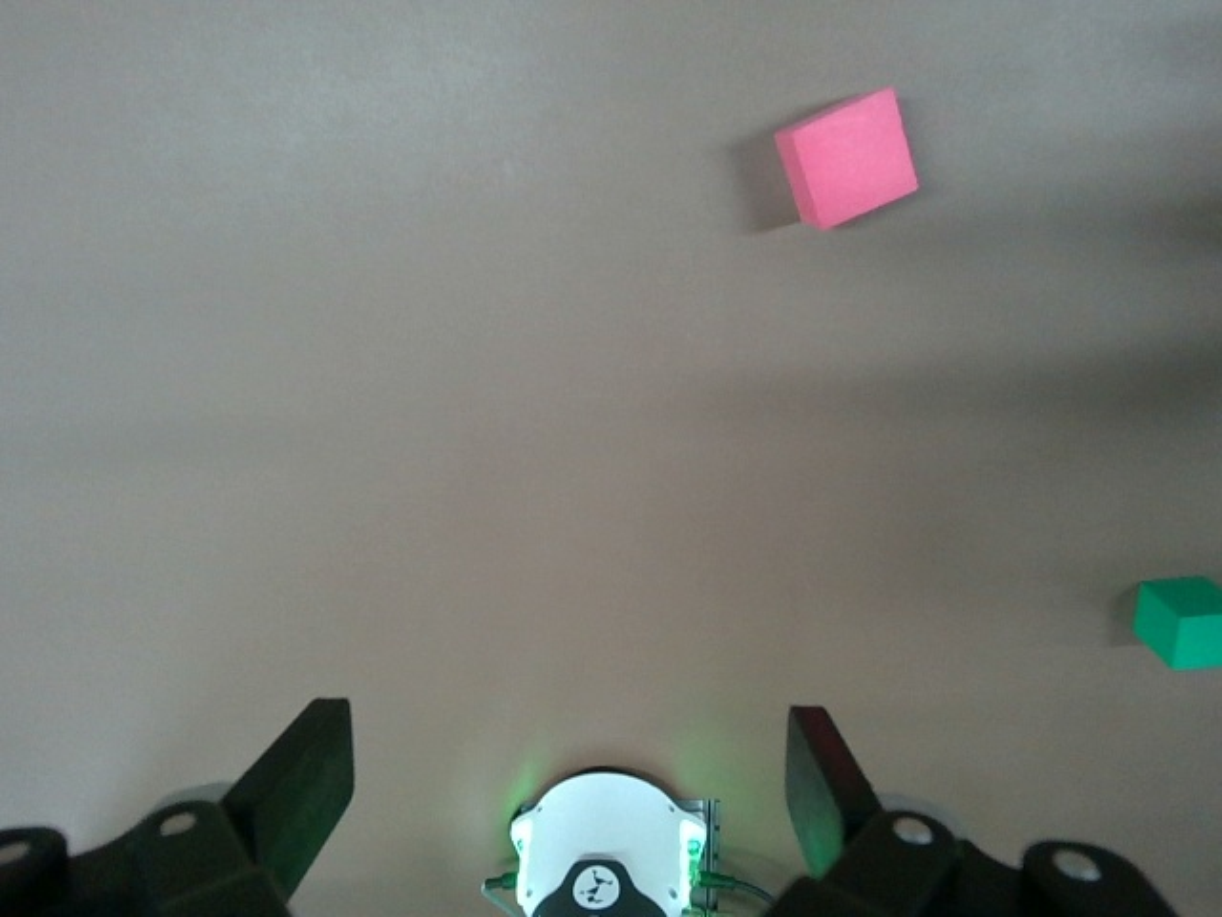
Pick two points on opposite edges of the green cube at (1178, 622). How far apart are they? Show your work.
Real span ≈ 6.9 cm
Opposite edges: (1178, 579), (1178, 667)
Span in pixels = 667 - 579 = 88 px
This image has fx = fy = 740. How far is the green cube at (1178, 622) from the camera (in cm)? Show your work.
Depth = focal length × real span / span in pixels = 740 × 6.9 / 88 = 58.0 cm
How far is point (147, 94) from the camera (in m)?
0.478
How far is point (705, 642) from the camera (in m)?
0.632
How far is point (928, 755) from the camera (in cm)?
67.2
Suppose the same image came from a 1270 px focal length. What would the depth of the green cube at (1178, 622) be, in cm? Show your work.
Depth = focal length × real span / span in pixels = 1270 × 6.9 / 88 = 99.6 cm
